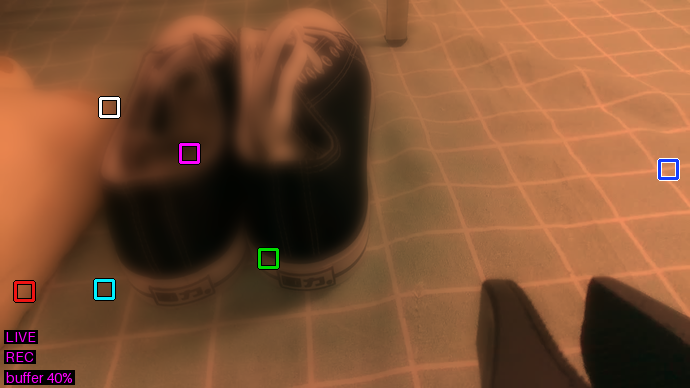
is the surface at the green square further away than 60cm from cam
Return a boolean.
False

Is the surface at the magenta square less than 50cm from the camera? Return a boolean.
True

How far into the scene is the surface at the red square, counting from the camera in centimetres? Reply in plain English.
The camera is separated from the surface at the red square by 26.0cm.

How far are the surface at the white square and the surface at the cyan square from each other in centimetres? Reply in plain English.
The straight-line distance between the surface at the white square and the surface at the cyan square is 16.2cm.

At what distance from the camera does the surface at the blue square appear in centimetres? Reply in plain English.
The depth of the surface at the blue square is 32.5cm.

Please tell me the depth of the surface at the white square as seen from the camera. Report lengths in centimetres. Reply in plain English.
The surface at the white square has a depth from the camera of 37.1cm.

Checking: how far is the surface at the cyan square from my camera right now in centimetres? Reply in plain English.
The estimated depth of the surface at the cyan square from the camera is 27.2cm.

